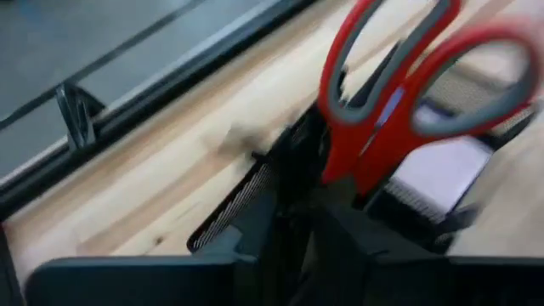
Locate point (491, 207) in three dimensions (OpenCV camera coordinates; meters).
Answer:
(0.171, 0.041, 0.214)

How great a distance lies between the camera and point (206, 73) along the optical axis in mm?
301

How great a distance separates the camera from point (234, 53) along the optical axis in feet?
1.002

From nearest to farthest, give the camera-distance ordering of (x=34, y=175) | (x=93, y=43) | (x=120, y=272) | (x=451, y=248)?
(x=120, y=272), (x=451, y=248), (x=34, y=175), (x=93, y=43)

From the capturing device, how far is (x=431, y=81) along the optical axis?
10.9cm

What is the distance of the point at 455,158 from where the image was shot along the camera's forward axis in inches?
8.54

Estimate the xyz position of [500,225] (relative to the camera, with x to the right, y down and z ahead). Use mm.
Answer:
(173, 54, 208)

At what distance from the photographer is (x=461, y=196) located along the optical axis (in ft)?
0.684

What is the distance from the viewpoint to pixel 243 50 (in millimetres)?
309

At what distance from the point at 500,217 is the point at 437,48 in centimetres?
17.7

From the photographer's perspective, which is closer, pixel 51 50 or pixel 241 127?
pixel 241 127

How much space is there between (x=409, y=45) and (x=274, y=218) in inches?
3.62

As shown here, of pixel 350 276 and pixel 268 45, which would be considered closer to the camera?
pixel 350 276

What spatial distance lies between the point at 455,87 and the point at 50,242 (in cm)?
37.2

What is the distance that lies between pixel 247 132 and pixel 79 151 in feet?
0.561

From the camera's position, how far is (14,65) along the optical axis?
1717 millimetres

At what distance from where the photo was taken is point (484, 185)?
0.221 meters
